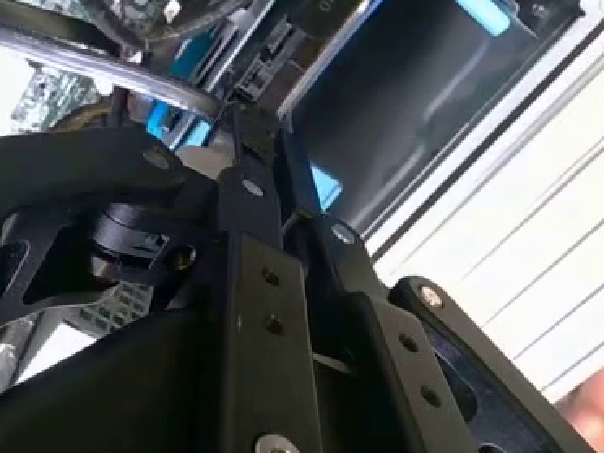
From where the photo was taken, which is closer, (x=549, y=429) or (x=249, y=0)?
(x=549, y=429)

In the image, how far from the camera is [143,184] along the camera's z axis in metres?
0.100

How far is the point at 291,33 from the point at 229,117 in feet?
0.189

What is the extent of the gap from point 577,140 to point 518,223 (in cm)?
6.0

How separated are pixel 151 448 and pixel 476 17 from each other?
0.506ft

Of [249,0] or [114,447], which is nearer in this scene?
[114,447]

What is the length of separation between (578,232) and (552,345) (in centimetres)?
9.2

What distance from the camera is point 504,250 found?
420 mm

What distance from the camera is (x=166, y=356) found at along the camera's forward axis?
3.15 inches

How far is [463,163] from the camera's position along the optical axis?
196 millimetres

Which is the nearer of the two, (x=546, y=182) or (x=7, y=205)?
(x=7, y=205)

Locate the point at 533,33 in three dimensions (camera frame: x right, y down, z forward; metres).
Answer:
(0.067, -0.056, 0.190)

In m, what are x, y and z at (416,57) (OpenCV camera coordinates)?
(0.045, -0.068, 0.257)

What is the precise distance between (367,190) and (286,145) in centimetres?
9.1

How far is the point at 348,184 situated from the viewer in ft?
0.806

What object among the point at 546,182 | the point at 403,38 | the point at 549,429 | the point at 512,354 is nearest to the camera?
the point at 549,429

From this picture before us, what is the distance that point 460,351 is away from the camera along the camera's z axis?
0.360 feet

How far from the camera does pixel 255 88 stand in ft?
0.649

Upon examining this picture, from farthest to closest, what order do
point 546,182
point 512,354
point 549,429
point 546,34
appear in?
point 512,354 > point 546,182 > point 546,34 > point 549,429

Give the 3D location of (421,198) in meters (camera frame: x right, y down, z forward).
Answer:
(0.036, -0.009, 0.202)

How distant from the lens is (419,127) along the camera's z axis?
0.748 ft

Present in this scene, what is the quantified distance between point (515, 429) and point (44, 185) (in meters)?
0.077

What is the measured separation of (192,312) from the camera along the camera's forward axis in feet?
0.294
